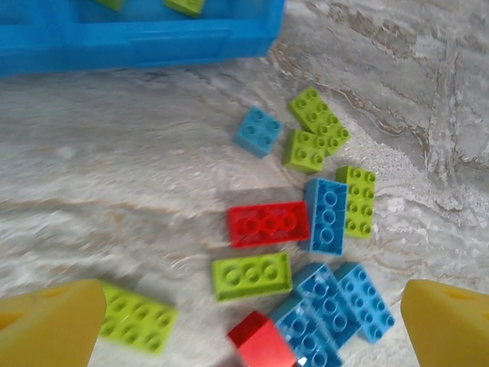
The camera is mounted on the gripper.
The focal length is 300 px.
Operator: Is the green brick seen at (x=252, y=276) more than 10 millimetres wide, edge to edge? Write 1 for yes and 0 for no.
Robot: 1
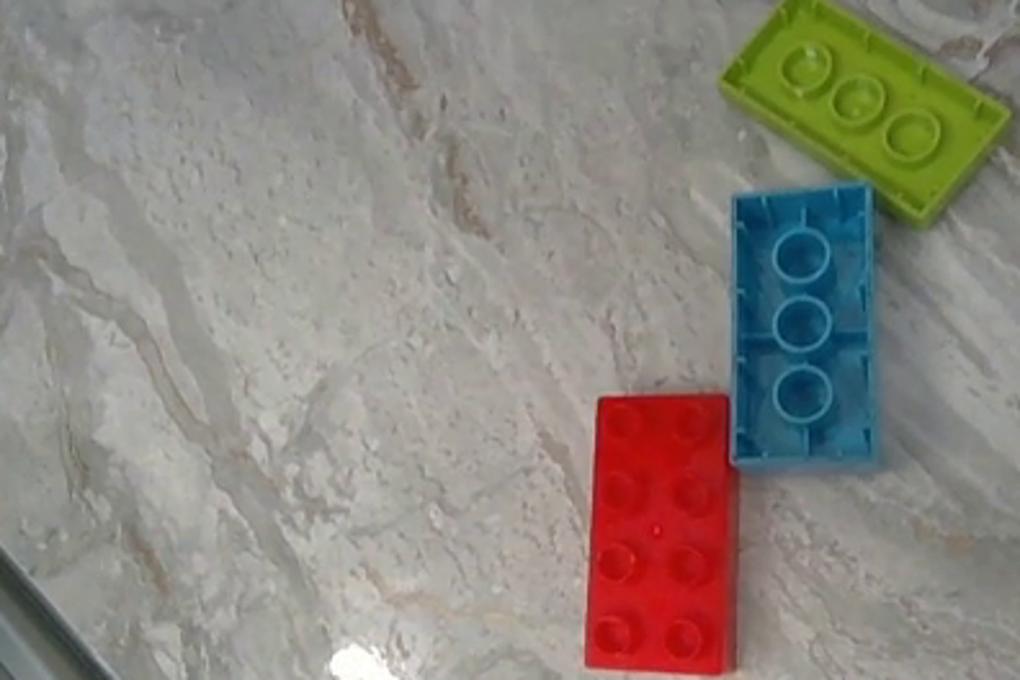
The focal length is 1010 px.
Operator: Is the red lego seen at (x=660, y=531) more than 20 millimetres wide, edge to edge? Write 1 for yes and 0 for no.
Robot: 1
